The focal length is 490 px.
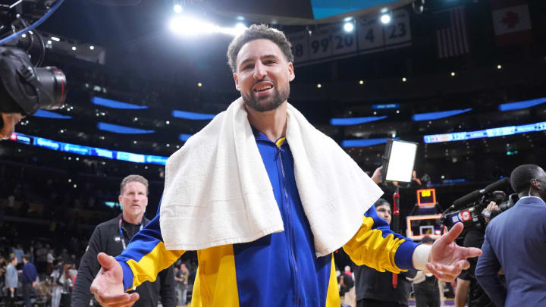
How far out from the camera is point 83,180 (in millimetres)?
30469

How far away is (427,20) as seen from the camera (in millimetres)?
28375

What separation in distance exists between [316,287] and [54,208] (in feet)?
90.7

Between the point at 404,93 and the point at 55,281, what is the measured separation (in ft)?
81.7

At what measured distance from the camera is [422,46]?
30.9 m

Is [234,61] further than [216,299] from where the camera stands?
Yes

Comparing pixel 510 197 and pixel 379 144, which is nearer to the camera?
pixel 510 197

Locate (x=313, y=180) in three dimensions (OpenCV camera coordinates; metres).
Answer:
(0.18, 0.12, 2.18)

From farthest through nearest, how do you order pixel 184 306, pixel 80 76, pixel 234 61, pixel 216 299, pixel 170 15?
pixel 80 76 → pixel 184 306 → pixel 170 15 → pixel 234 61 → pixel 216 299

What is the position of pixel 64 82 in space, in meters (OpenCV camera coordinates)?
(-0.80, -0.27, 1.87)

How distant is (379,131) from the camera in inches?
1326

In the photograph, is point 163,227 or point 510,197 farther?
point 510,197

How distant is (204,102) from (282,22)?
829 inches

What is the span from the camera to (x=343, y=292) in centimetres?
1684

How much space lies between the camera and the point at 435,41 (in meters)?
29.8

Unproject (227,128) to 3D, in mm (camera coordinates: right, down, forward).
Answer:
(-210, -116, 2264)

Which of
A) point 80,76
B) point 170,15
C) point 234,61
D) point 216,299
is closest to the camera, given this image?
point 216,299

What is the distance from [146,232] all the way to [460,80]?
31875 millimetres

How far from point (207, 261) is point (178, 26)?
10324 millimetres

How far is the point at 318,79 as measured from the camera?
34.3 m

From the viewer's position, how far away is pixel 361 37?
22.0 m

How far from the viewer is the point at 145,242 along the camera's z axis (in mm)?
2023

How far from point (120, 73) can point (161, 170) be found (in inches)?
274
